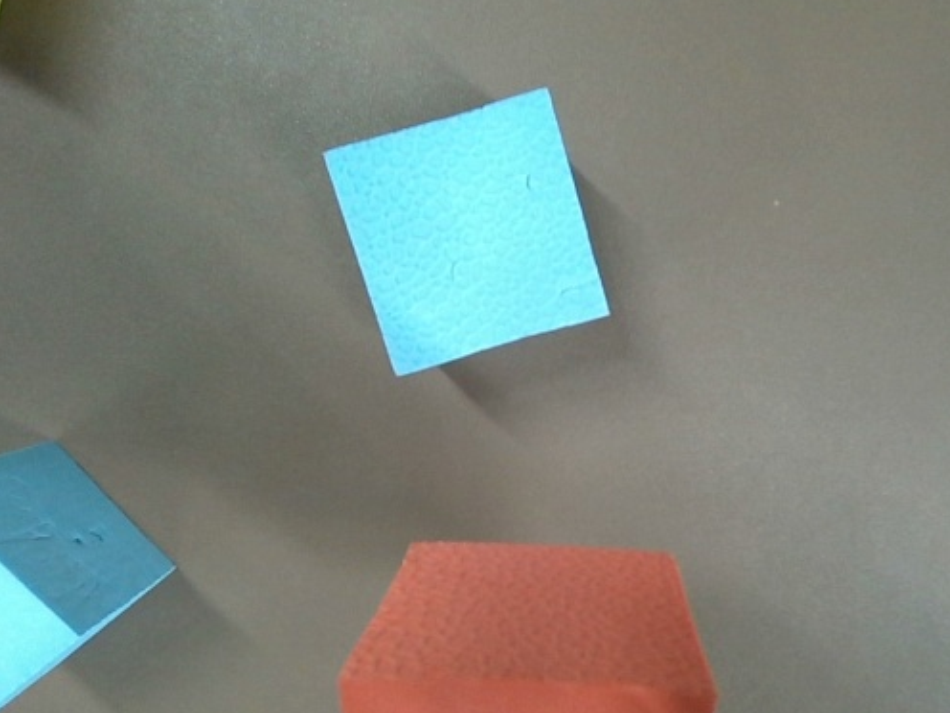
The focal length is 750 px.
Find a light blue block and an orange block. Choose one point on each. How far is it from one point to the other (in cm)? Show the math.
Light blue block: pixel (462, 211), depth ≈ 19.0 cm
Orange block: pixel (529, 689), depth ≈ 11.8 cm
Difference across the image ≈ 10.2 cm
Depth difference = 19.0 − 11.8 = 7.2 cm
Straight-line distance = √(difference across the image² + depth difference²) = √(10.2² + 7.2²) = 12.5 cm
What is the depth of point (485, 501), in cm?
26.9
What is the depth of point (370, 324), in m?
0.254
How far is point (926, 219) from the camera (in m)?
0.255
